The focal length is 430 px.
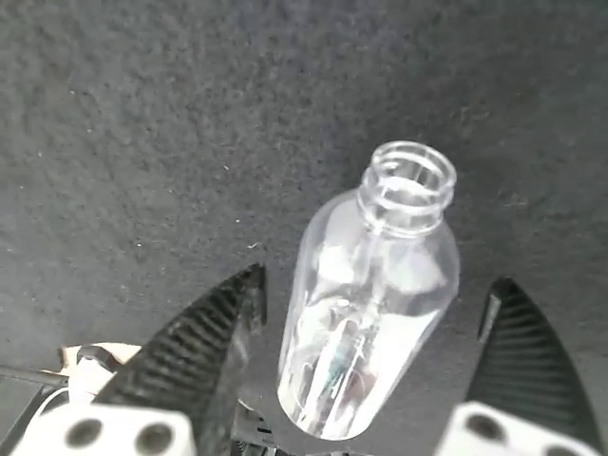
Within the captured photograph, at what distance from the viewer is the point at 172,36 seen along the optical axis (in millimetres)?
107

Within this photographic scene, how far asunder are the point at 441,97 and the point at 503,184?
1.15 inches

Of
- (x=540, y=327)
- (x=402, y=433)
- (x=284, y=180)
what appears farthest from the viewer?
(x=402, y=433)

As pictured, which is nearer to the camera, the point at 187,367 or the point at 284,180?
the point at 187,367

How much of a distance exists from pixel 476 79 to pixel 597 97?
2.5 cm

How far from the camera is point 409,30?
92 millimetres

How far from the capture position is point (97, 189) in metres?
0.152

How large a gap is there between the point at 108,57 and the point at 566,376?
0.429 feet

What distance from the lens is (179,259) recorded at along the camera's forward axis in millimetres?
167

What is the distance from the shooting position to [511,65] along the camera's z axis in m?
0.092

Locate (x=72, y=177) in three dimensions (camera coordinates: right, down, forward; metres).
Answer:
(-0.079, -0.016, 0.151)

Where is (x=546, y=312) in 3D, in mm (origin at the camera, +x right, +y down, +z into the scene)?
(77, 28, 136)

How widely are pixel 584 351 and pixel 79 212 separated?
0.185 meters

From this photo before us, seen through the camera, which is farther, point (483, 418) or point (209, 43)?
point (209, 43)

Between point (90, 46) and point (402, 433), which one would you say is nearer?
point (90, 46)

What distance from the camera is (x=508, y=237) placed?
0.120m

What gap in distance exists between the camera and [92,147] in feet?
0.457

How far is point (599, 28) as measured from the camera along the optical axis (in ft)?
0.272

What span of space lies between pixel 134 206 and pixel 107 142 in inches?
1.02

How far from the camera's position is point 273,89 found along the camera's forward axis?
109mm

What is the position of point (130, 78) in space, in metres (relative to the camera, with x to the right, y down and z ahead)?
(-0.046, -0.040, 0.118)

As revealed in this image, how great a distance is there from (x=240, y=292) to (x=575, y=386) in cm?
7.7

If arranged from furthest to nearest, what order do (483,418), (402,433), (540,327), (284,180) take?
(402,433) → (284,180) → (540,327) → (483,418)
